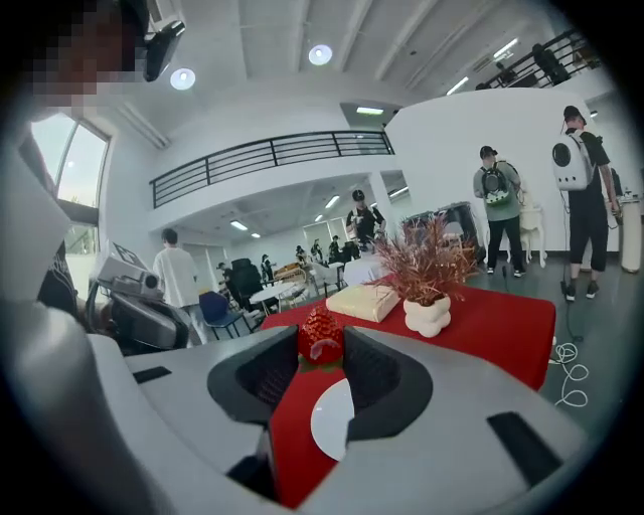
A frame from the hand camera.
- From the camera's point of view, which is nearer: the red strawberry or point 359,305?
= red strawberry
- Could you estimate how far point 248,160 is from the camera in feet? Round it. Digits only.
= 9
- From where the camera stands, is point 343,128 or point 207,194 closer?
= point 207,194
